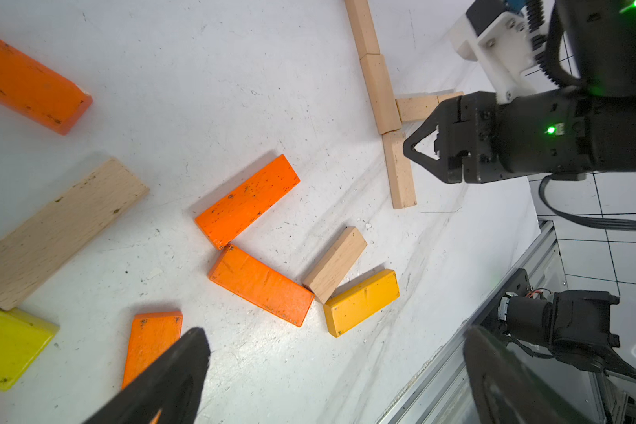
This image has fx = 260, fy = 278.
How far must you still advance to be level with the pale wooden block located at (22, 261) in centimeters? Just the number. 5.1
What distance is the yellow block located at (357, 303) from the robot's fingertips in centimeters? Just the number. 18.2
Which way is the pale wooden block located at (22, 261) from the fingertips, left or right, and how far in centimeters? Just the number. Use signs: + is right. -16.8
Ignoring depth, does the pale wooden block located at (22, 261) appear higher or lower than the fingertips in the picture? higher
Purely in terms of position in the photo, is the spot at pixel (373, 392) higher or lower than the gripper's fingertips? lower
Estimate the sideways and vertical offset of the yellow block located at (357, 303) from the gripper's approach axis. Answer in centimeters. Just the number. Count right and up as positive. [3.0, -12.8]
